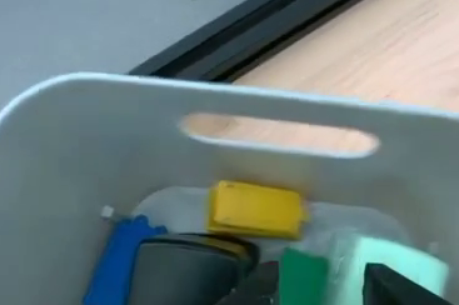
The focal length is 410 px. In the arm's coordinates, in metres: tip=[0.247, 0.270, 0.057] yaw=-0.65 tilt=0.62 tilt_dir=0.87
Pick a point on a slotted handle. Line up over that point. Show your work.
Slotted handle: at (279, 134)
Spot straight below the gripper: (310, 283)
Error right in the picture ≈ -0.010 m
Error up in the picture ≈ 0.068 m
Picture right, in the arm's axes = (cos(yaw), sin(yaw)) = (cos(-0.65), sin(-0.65)) = (0.796, -0.605)
Picture up, in the arm's axes = (-sin(yaw), cos(yaw)) = (0.605, 0.796)
Move = error right × picture right + error up × picture up = -0.010 × (0.796, -0.605) + 0.068 × (0.605, 0.796) = (0.033, 0.060) m
Goal = tip + move = (0.247, 0.270) + (0.033, 0.060) = (0.280, 0.330) m
Distance to move = √(0.033² + 0.060²) = 0.068 m
Lined up to begin with (within 0.02 m)? 0.068 ≥ 0.02, so no
